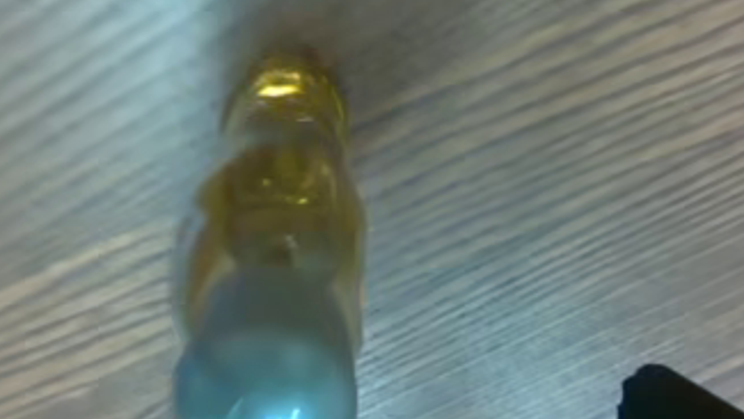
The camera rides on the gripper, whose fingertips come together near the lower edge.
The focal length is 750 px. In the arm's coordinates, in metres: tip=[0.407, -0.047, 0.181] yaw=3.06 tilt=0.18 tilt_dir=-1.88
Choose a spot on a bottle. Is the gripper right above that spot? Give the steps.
Bottle: pixel (268, 289)
Where the gripper would land: (302, 251)
Offset right in the picture: about -0.007 m
Offset up in the picture: about -0.005 m
Picture right, in the arm's axes = (cos(yaw), sin(yaw)) = (cos(3.06), sin(3.06)) = (-0.997, 0.082)
Picture up, in the arm's axes = (-sin(yaw), cos(yaw)) = (-0.082, -0.997)
Move = offset right * picture right + offset up * picture up = -0.007 * (-0.997, 0.082) + (-0.005) * (-0.082, -0.997) = (0.007, 0.004) m
Target = tip + move = (0.407, -0.047) + (0.007, 0.004) = (0.414, -0.043) m
Distance to move = sqrt(0.007^2 + 0.004^2) = 0.008 m
Lined up (within 0.02 m)? 0.008 < 0.02, so yes
